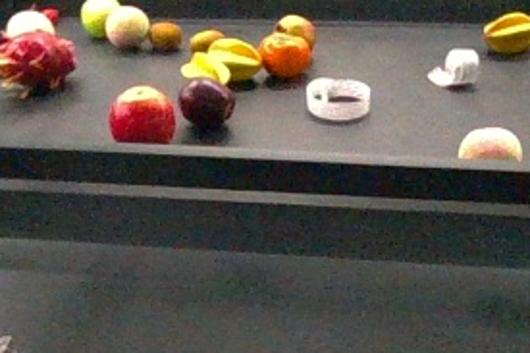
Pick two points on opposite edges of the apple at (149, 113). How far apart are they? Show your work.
Physical size: about 8.9 cm
Endpoints: (111, 112), (174, 115)
Size in pixels = sqrt((174 - 111)^2 + (115 - 112)^2) = 63 px
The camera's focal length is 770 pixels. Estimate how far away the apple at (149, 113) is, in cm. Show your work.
Depth = focal length * physical size / size in pixels = 770 * 8.9 / 63 = 108.8 cm
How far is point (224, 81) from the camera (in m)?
1.260
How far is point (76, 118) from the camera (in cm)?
118.7
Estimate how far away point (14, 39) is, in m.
1.268
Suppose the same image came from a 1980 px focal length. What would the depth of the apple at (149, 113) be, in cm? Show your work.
Depth = focal length * physical size / size in pixels = 1980 * 8.9 / 63 = 279.7 cm
